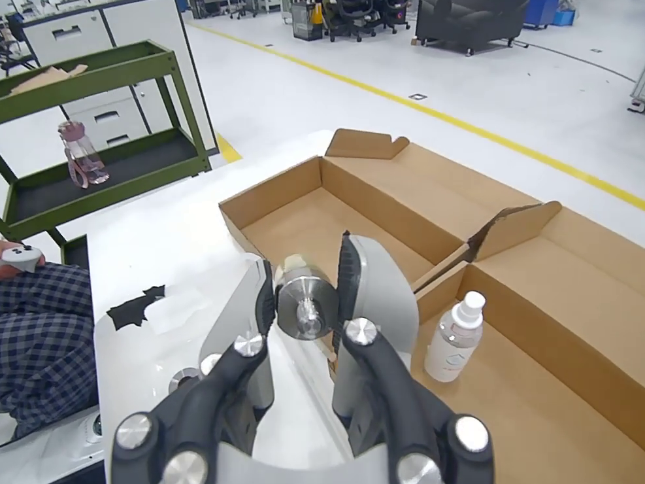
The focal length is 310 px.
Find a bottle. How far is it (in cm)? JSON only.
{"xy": [454, 341], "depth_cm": 28.1}
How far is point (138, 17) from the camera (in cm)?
148.3
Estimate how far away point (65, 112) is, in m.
1.641
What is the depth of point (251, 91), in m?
2.831
